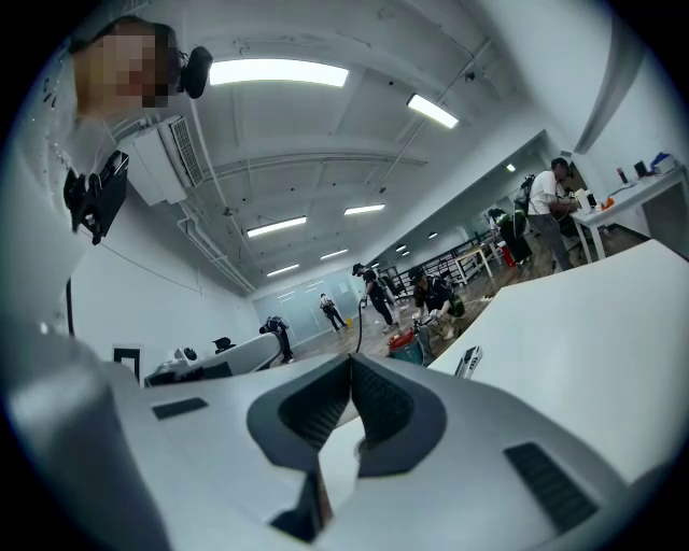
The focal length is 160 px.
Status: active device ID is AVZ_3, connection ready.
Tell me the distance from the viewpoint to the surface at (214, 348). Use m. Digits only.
2.41
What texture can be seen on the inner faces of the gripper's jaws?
The inner faces of the jaws have a ridged, grid-like texture.
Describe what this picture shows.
A fisheye view past a gripper's dark jaws shows a large white room with strip lights on the ceiling, where several people are standing or bending over work near tables and equipment.
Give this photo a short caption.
Gripper's view of a busy white workroom
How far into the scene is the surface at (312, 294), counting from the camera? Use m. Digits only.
5.70
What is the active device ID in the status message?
The active device ID is AVZ_3.
